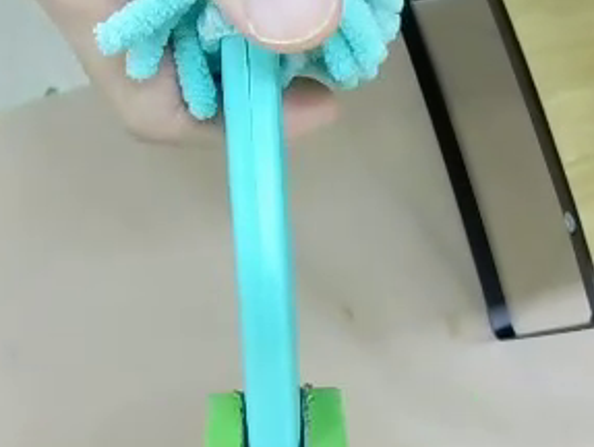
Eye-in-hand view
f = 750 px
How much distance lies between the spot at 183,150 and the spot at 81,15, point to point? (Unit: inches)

Measured in 3D, the distance from the spot at 183,150 to the spot at 81,15 is 11.9in.

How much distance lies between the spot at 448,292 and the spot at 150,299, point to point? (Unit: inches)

Measured in 3D, the distance from the spot at 448,292 to the spot at 150,299 is 6.5in.

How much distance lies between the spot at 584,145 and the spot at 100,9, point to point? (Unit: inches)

Measured in 3D, the distance from the spot at 584,145 to the spot at 100,9 is 7.6in.

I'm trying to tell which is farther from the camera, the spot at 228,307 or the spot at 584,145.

Between the spot at 584,145 and the spot at 228,307, the one that lies farther from the camera is the spot at 228,307.

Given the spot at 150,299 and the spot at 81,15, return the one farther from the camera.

When the spot at 150,299 and the spot at 81,15 are compared by camera distance, the farther is the spot at 150,299.

